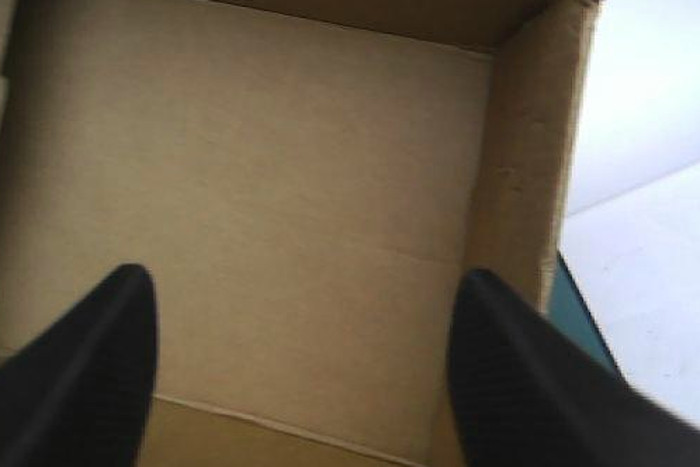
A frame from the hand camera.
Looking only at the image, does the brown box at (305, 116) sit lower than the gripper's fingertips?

no

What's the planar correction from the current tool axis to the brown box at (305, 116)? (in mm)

2 to the right, 29 down

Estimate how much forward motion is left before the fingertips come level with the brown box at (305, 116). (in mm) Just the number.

190

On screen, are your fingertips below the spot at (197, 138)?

yes

